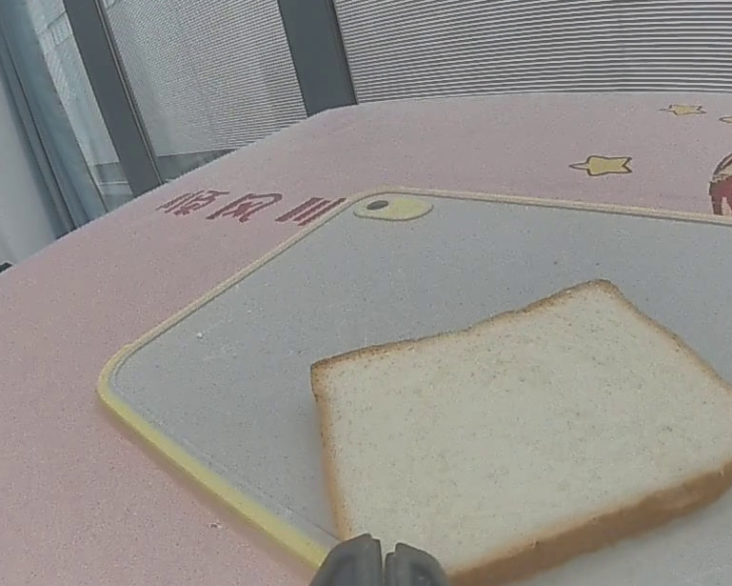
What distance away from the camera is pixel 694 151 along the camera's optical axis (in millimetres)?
270

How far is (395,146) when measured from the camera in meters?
0.413

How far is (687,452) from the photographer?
9.4 centimetres

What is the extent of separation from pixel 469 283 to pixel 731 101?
360mm

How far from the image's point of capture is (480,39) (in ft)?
3.980

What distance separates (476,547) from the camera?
8.8 centimetres

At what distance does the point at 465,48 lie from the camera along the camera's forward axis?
49.21 inches

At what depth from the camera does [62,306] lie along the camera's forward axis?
28.0 cm

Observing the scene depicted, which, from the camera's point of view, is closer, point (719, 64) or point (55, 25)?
point (719, 64)

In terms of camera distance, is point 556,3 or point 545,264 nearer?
point 545,264

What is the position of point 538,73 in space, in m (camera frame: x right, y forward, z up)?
(0.442, 1.172, 0.568)

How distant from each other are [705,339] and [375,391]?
102 mm

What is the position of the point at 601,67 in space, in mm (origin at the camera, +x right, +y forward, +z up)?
(569, 1067, 553)

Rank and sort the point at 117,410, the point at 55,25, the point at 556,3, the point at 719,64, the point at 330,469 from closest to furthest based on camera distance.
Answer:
1. the point at 330,469
2. the point at 117,410
3. the point at 719,64
4. the point at 556,3
5. the point at 55,25

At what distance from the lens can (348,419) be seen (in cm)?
12.6

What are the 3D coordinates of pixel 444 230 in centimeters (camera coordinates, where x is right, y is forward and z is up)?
(3.8, 23.8, 3.1)

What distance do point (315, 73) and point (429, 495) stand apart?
1536 mm

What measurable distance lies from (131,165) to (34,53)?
91.6 centimetres

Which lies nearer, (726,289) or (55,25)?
(726,289)

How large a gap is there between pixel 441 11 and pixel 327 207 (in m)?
1.184

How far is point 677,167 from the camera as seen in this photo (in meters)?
0.253

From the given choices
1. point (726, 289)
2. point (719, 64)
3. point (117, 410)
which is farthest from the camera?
point (719, 64)

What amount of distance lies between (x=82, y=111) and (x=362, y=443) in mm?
3090
